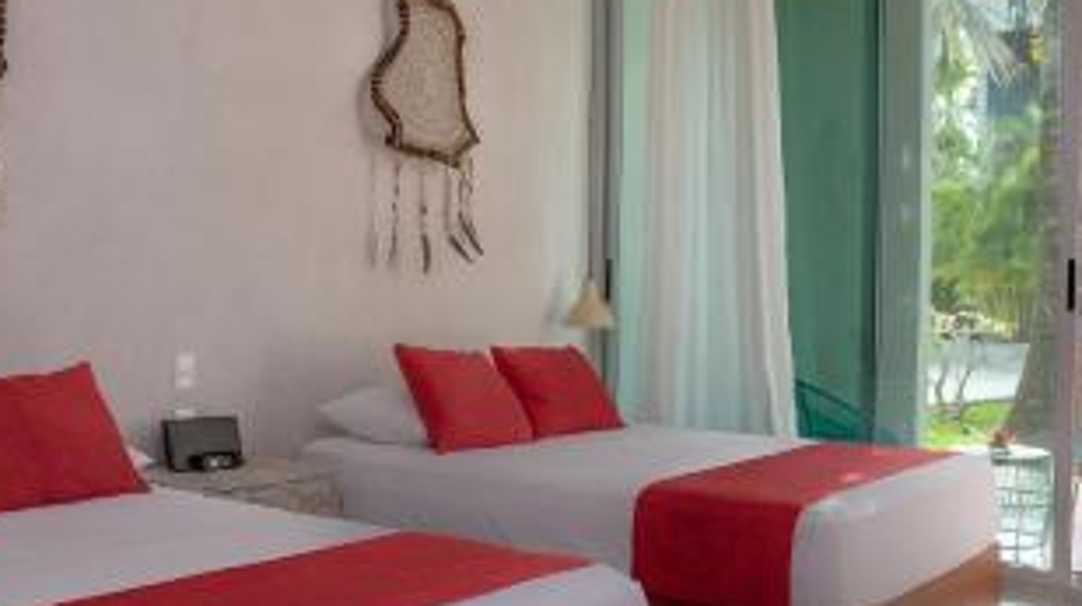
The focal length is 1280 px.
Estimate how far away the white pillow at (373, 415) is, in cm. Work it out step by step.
Edge pixels: (318, 411), (421, 419)
Real size ≈ 33.9 cm
Size in pixels = √((421 - 318)² + (419 - 411)²) = 103 px
Distance = focal length · real size / size in pixels = 1280 · 33.9 / 103 = 421.3 cm
